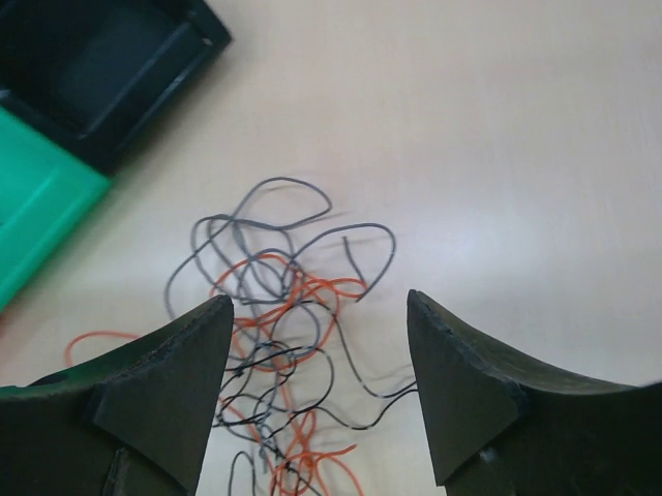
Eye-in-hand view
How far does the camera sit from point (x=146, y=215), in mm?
277
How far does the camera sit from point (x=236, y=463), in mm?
256
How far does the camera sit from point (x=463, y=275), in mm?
258
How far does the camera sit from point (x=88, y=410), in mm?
63
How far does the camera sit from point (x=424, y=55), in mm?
274
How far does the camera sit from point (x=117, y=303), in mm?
272
